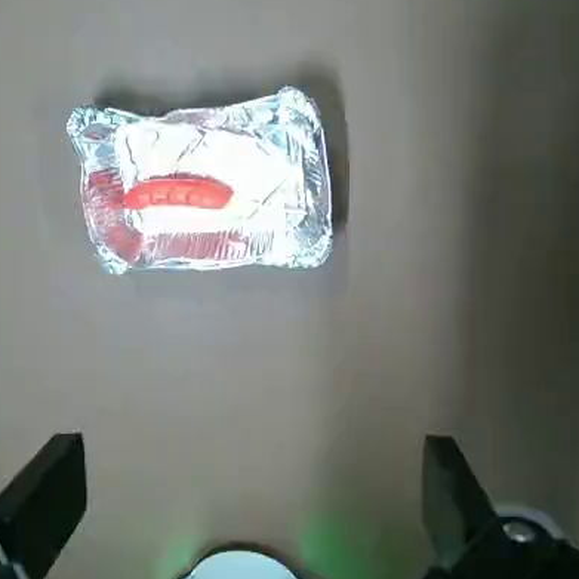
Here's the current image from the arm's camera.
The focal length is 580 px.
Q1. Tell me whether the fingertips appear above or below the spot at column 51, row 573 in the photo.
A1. The fingertips appear above the spot at column 51, row 573 in the photo.

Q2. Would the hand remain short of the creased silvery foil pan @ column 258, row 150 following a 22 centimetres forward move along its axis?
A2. yes

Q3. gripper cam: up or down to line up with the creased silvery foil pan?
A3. Up from the camera's view.

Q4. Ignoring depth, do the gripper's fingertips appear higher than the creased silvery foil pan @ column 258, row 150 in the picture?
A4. No.

